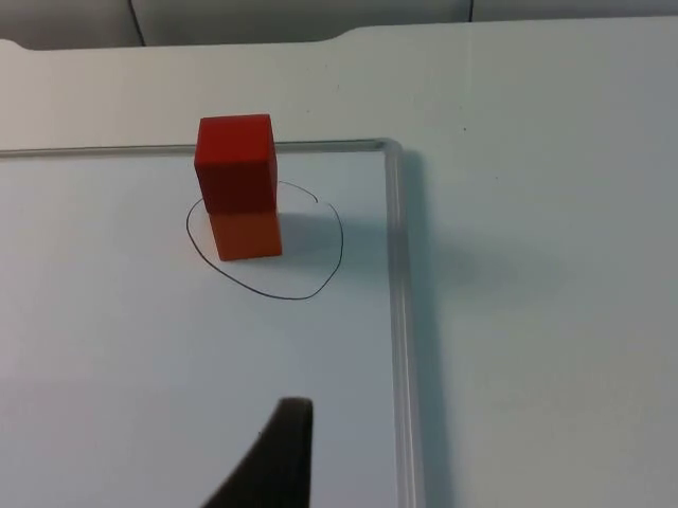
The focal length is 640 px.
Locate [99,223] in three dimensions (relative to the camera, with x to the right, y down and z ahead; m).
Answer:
(-0.199, -0.041, 0.542)

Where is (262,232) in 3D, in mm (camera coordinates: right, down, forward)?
(-57, -30, 482)

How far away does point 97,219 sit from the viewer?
0.545 meters

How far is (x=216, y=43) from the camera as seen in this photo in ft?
2.631

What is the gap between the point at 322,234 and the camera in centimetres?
51.9

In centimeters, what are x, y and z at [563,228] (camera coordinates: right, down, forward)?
(17.7, -3.5, 51.1)

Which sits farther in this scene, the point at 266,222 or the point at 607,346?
the point at 266,222

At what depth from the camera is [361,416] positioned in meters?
0.410

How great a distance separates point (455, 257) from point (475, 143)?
143 mm

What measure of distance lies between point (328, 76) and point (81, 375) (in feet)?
1.300

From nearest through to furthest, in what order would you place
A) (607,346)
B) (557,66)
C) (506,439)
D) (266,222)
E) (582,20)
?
(506,439)
(607,346)
(266,222)
(557,66)
(582,20)

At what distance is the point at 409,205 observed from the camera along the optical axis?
53.9 centimetres

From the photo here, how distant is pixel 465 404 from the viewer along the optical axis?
0.414m

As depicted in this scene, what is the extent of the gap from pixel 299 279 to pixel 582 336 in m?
0.204

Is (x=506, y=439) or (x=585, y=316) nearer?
(x=506, y=439)

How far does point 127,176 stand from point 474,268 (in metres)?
0.317

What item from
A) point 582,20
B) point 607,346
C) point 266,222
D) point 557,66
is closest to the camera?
point 607,346

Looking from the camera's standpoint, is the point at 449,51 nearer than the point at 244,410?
No

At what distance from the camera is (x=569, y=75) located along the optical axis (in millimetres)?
646

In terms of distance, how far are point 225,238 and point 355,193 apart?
12.7 cm

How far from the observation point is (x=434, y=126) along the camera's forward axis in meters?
0.607

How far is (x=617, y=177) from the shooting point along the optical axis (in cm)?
54.4

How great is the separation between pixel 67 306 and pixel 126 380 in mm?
89
